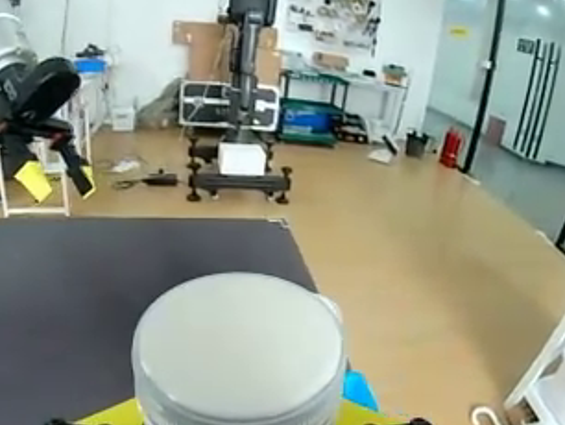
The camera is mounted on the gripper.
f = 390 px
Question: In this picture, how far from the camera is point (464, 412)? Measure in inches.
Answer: 50

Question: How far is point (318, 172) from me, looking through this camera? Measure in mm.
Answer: 3264

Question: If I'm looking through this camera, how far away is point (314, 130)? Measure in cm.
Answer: 409

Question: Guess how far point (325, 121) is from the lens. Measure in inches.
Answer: 163

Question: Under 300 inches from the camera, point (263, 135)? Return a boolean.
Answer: true

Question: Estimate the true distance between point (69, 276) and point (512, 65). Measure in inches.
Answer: 165

